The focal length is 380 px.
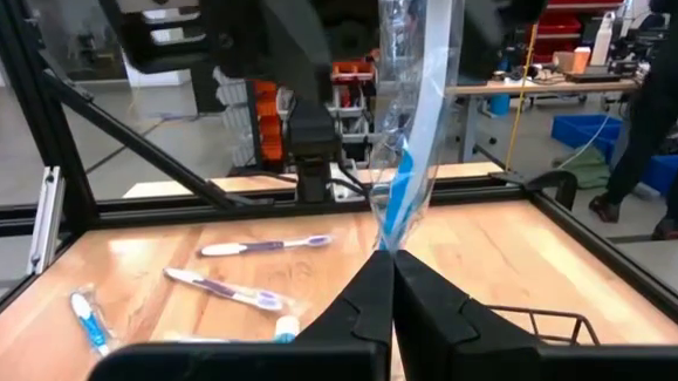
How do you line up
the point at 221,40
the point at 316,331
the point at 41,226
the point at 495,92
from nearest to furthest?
the point at 316,331 → the point at 221,40 → the point at 41,226 → the point at 495,92

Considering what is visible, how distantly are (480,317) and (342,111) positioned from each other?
212.8 centimetres

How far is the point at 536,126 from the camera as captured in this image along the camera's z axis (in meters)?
3.835

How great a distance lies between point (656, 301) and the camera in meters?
0.388

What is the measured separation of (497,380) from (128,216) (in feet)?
2.168

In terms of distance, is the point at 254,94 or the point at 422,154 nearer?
the point at 422,154

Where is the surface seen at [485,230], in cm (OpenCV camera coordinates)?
(21.7, 5.9, 54.9)

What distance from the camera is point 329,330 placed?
61 mm

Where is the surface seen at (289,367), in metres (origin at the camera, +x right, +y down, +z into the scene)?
(-0.004, 0.016, 0.034)

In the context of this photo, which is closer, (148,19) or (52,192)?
(148,19)

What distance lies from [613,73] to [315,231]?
2.592m

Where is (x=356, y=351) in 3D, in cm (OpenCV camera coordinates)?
(0.2, 1.5, 3.4)

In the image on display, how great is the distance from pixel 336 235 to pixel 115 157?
340.8 cm

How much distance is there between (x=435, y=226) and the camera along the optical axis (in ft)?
1.848

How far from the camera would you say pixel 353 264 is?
488 millimetres

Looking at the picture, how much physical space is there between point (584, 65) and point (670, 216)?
42.58 inches

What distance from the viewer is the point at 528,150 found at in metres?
3.167

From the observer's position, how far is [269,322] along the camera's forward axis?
0.397 m

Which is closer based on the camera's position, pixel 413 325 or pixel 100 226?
pixel 413 325

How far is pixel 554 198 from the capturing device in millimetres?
628

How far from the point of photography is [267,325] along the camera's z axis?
0.394 meters

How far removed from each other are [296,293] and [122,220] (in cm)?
33.9

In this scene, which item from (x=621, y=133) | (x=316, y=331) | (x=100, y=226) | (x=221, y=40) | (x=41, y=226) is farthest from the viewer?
(x=621, y=133)
